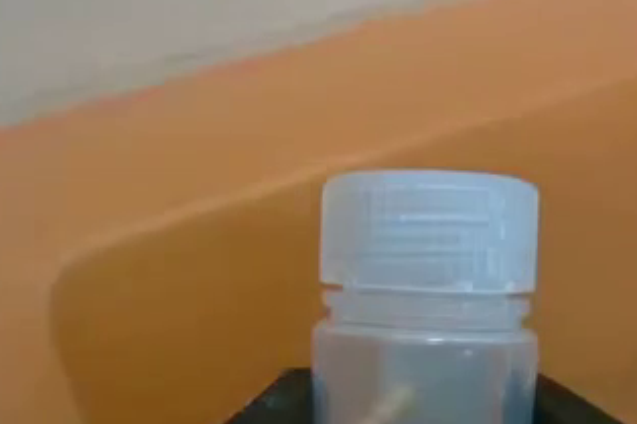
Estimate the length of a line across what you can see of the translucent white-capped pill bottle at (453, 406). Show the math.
Actual span ≈ 3.1 cm
Edges: (315, 403), (532, 409)
Span in pixels = √((532 - 315)² + (409 - 403)²) = 217 px
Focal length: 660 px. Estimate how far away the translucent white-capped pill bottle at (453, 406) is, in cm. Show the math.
Depth = focal length × actual span / span in pixels = 660 × 3.1 / 217 = 9.4 cm
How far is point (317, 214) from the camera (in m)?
0.145
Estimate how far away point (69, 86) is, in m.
0.135
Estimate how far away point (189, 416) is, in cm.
14.2
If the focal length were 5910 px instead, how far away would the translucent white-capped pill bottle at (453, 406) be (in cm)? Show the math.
Depth = focal length × actual span / span in pixels = 5910 × 3.1 / 217 = 84.4 cm
